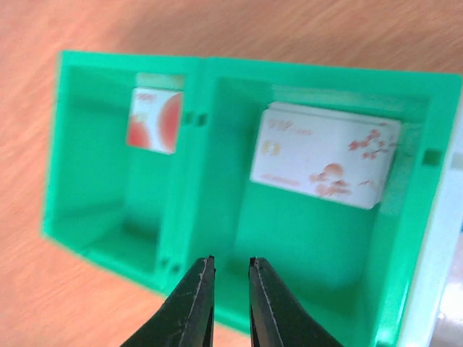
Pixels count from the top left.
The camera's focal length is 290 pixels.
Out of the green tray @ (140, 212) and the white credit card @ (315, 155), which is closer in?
The white credit card is in front.
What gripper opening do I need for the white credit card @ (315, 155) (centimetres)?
Around 5.4 centimetres across.
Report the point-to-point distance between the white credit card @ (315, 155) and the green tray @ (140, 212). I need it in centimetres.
Around 17.3 centimetres.
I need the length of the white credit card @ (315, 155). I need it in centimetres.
It measures roughly 8.7 centimetres.
